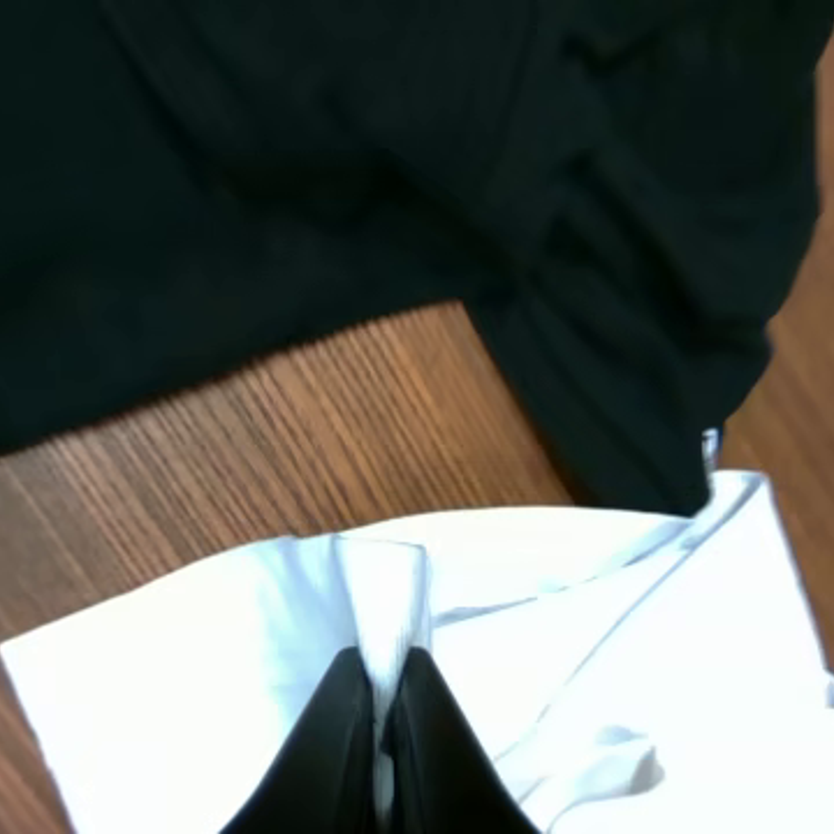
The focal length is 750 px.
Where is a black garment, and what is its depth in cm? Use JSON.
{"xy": [10, 207], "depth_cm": 14.7}
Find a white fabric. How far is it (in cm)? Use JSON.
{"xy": [612, 626], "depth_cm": 17.4}
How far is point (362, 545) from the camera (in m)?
0.17
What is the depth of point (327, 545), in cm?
16.4
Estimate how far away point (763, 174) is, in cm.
21.6
